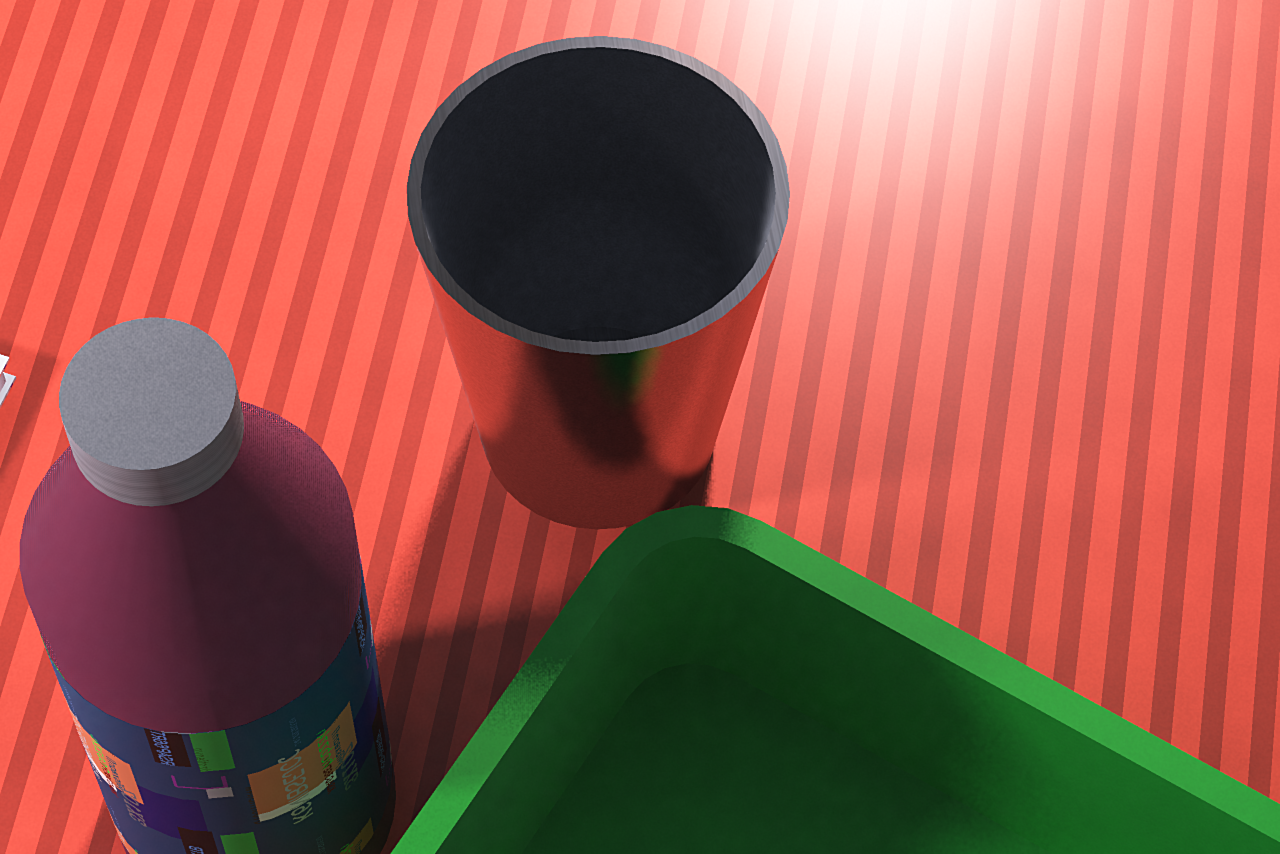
The cup at (598, 249) appears at a camera distance of 68.6 cm.
As the crow flies, the cup at (598, 249) to the bottle at (206, 609) is 19.6 cm.
The camera is separated from the bottle at (206, 609) by 51.8 cm.
Along the camera's viewing axis, the spot at (310, 463) is 53.9 cm out.
